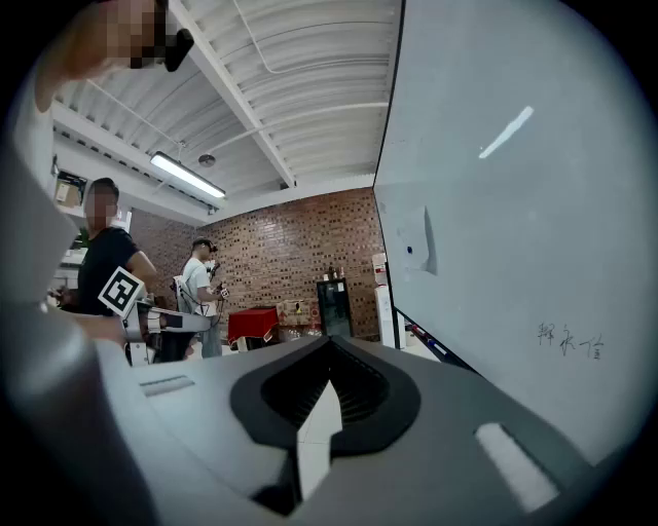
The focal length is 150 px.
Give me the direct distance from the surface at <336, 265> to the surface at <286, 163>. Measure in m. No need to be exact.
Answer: Straight line: 1.58 m.
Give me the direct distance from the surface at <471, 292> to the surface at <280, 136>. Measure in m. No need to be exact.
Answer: Straight line: 2.08 m.
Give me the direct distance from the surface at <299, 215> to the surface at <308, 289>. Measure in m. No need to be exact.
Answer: Straight line: 1.09 m.
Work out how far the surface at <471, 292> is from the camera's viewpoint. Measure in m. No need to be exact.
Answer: It's about 0.27 m away.
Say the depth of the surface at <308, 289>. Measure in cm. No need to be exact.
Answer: 219 cm.
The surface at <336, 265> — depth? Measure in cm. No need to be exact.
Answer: It's roughly 214 cm from the lens.
